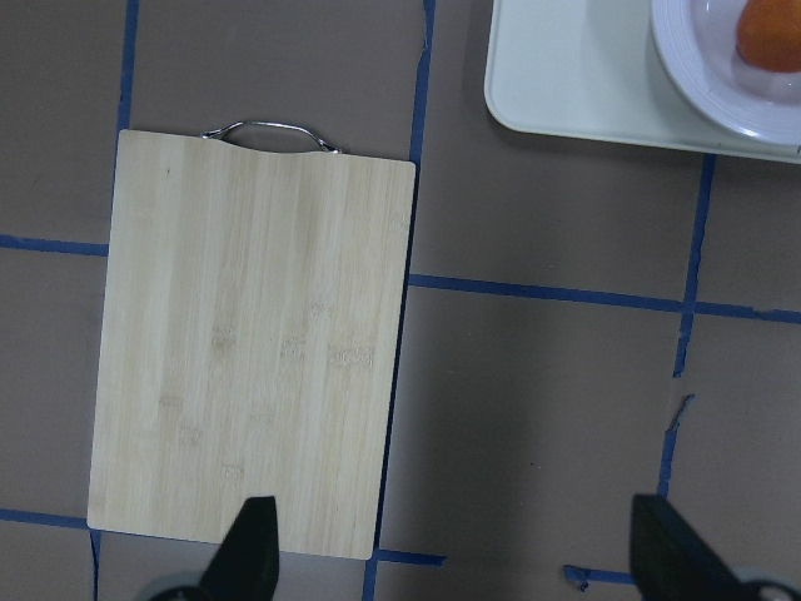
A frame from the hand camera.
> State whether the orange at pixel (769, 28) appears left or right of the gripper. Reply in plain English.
Relative to the gripper, the orange at pixel (769, 28) is on the right.
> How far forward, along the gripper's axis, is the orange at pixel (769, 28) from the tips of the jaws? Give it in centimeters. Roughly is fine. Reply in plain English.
Depth-wise, along the approach, the orange at pixel (769, 28) lies in front of the fingers by 29 centimeters.
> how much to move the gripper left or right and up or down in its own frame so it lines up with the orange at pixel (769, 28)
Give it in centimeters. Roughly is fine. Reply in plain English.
To line the gripper up with the orange at pixel (769, 28) in its own frame, it should move 26 centimeters to the right and 23 centimeters up.
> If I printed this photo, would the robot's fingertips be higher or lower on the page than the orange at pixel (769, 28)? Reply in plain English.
In the photo, the robot's fingertips appear lower than the orange at pixel (769, 28).
